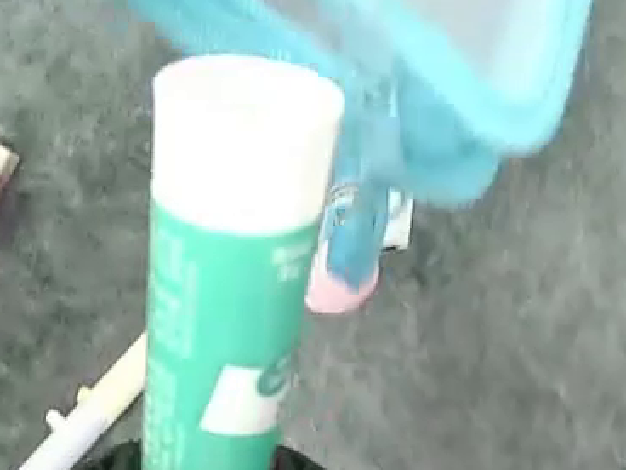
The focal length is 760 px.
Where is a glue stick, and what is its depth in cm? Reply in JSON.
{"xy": [227, 334], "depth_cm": 9.8}
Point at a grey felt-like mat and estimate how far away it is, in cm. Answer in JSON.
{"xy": [577, 452], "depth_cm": 25.8}
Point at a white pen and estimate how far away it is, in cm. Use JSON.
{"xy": [39, 460], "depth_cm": 23.9}
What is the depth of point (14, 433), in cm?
24.6
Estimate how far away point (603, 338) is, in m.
0.256
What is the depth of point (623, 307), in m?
0.255
